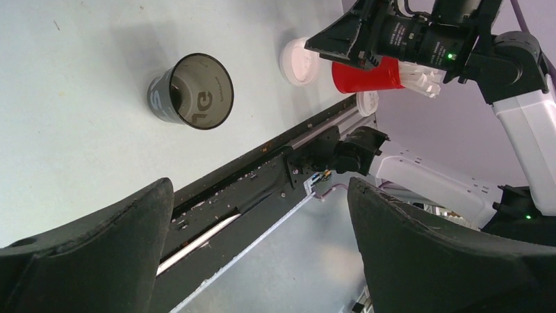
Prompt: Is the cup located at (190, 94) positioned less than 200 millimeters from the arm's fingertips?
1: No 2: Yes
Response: 1: No

